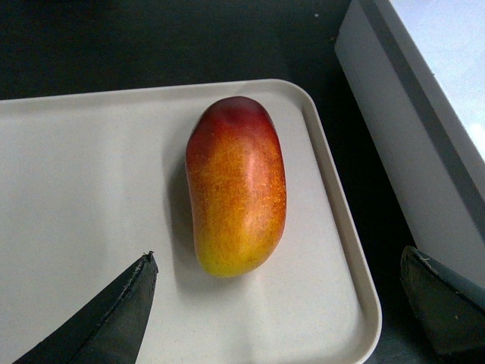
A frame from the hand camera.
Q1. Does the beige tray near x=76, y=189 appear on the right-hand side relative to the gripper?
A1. No.

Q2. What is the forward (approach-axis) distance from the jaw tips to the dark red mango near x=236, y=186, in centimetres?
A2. 6.4 cm.

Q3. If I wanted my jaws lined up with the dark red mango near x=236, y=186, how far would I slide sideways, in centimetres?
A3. Left: 1.6 cm.

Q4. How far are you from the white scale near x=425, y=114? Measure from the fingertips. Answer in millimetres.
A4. 116 mm.

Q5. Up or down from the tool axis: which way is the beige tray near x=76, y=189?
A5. Down.

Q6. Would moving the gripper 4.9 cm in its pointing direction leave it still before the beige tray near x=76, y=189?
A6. Yes.

